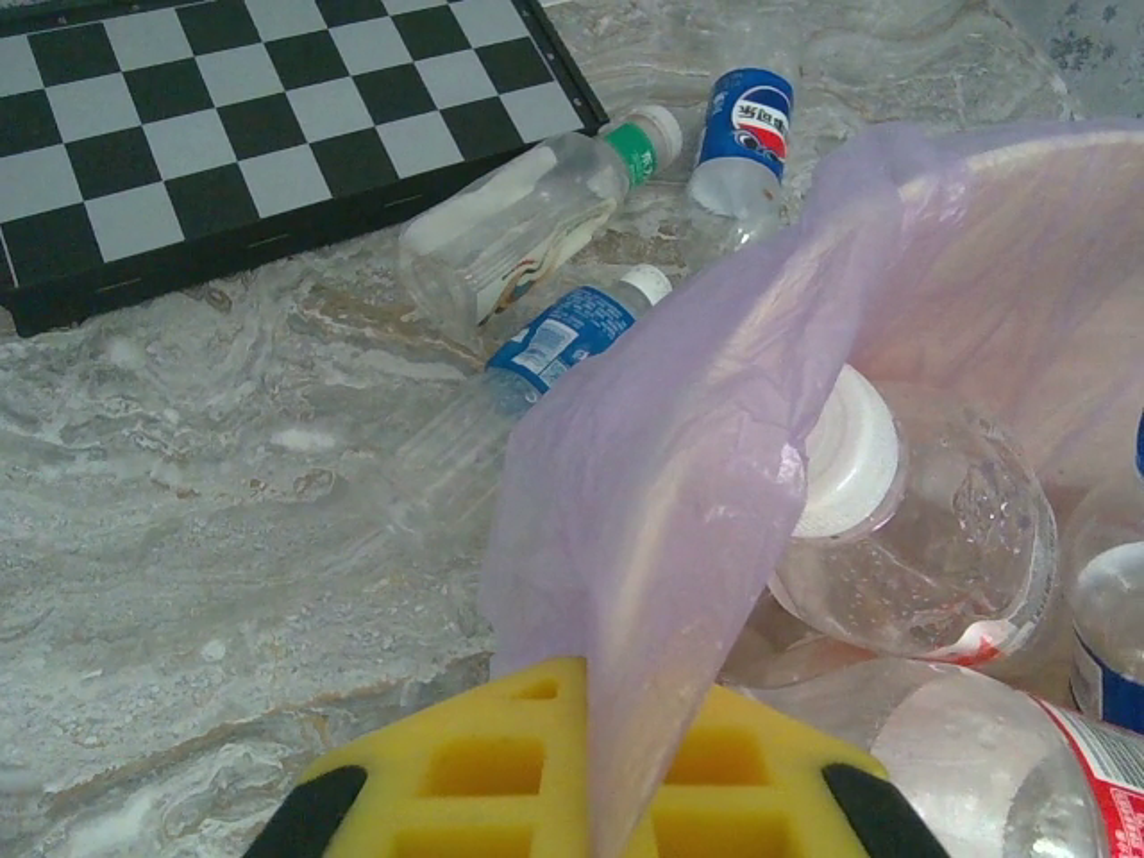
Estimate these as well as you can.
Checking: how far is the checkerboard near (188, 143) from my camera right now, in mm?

about 387 millimetres

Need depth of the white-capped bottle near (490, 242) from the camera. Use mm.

about 367 millimetres

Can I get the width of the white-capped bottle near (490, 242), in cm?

about 6.8 centimetres

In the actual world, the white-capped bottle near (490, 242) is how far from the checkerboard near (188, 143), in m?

about 0.183 metres

